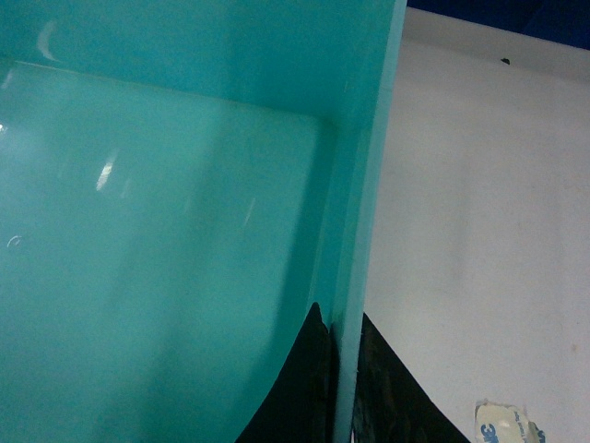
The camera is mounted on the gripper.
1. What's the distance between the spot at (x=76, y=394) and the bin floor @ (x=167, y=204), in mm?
98mm
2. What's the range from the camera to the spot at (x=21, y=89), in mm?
214mm
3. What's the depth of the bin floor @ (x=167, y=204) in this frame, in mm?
197mm
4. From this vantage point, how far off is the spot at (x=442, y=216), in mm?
211mm
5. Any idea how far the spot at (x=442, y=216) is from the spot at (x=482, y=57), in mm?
139mm
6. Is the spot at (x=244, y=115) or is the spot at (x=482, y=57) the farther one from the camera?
the spot at (x=482, y=57)
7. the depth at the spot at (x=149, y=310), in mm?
178mm
